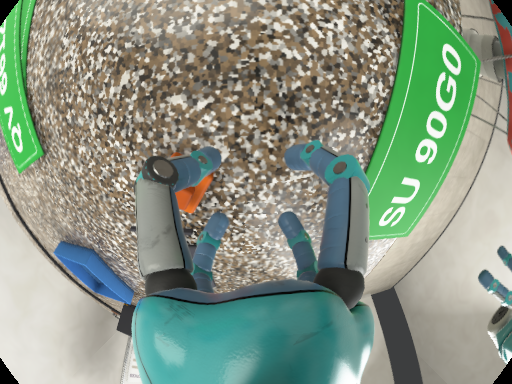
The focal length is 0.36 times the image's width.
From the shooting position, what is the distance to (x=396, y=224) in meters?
0.20

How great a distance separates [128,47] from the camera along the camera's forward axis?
85 millimetres

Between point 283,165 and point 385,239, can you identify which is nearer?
point 283,165

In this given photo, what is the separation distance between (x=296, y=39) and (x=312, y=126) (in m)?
0.07

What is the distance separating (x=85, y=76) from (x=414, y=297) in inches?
156.32

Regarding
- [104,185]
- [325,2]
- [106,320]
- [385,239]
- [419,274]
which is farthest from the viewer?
[419,274]

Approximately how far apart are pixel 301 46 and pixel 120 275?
47.9 cm

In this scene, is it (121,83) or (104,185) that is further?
(104,185)

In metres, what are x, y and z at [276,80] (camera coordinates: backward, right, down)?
(-0.112, 0.014, -0.078)

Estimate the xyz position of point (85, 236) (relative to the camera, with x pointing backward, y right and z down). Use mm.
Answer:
(-220, -303, 79)

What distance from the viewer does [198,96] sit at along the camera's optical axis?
0.384 ft

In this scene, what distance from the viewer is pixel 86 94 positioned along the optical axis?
9.9cm

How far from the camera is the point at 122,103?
0.11m

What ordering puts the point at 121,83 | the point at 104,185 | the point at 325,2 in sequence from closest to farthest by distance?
the point at 325,2
the point at 121,83
the point at 104,185

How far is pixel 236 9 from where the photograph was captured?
7.9 centimetres

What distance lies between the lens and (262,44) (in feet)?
0.32

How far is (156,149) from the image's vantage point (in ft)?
0.46

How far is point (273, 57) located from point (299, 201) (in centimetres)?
13.0

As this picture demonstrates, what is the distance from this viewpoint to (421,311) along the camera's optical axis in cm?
168.9

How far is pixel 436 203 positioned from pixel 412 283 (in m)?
1.92

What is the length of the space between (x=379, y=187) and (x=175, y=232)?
0.19 meters

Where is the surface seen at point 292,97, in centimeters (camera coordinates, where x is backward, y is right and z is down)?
(-12.0, 2.7, -6.9)

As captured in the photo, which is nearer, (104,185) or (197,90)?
(197,90)
